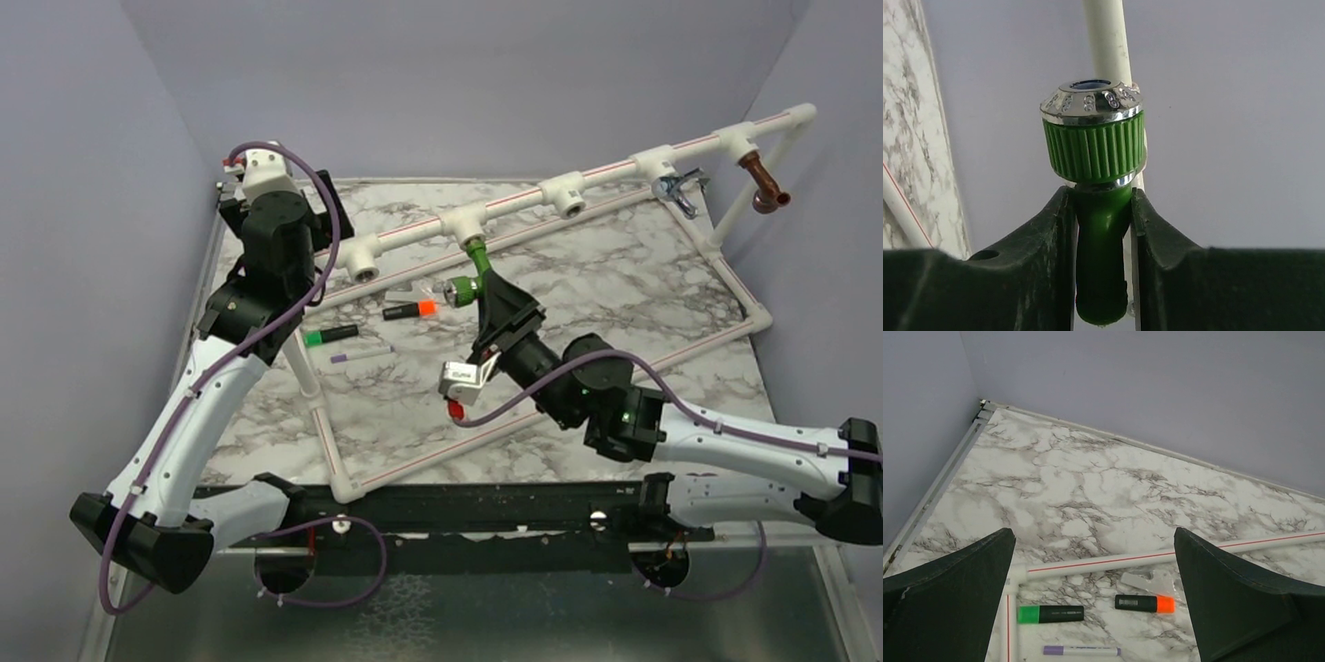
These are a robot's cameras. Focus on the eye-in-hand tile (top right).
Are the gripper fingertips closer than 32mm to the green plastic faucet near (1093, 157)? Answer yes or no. No.
